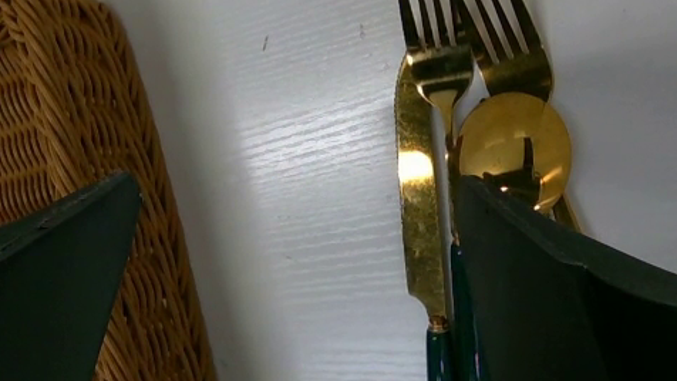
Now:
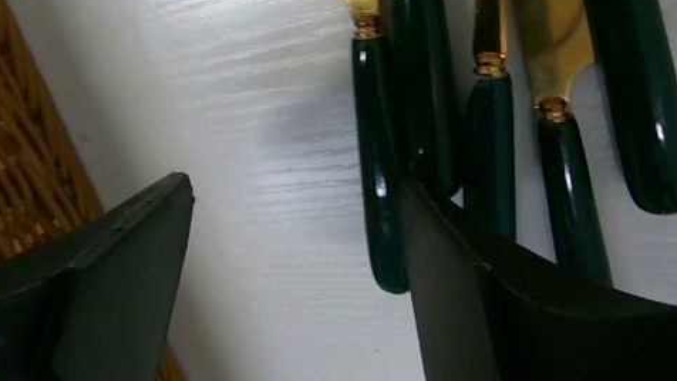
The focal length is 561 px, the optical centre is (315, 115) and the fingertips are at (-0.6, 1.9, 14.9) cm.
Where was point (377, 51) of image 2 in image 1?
[443, 342]
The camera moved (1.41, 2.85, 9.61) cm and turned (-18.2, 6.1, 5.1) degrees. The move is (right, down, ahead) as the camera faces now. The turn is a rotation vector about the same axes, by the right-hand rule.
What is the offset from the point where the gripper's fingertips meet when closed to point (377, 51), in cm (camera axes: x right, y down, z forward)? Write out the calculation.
In image 1: (443, 342)
Lens distortion: small
Without the rotation = (443, 342) rotated by (18.2, -6.1, -5.1) degrees = (385, 142)
Shift in y = 142 − 51 = 91 px
Pixels from centre = 142 − 115 = 27 px
Depth = (focal length × move down − pixels from centre × move ahead) / shift = (561 × 2.85 − 27 × 9.61) / 91 = (1598.85 − 259.47) / 91 = 1339.38 / 91 = 14.7 cm
Right of the camera = (x − centre x) × depth / focal length = (377 − 315) × 14.7 / 561 = 1.6 cm
Down from the camera = (y − centre y) × depth / focal length = (51 − 115) × 14.7 / 561 = -1.7 cm
From the fingertips = (right, down, depth) − fingertips = (1.6, -1.7, 14.7) − (-0.6, 1.9, 14.9) = (2.2, -3.6, -0.2) cm
Between the fingers? no
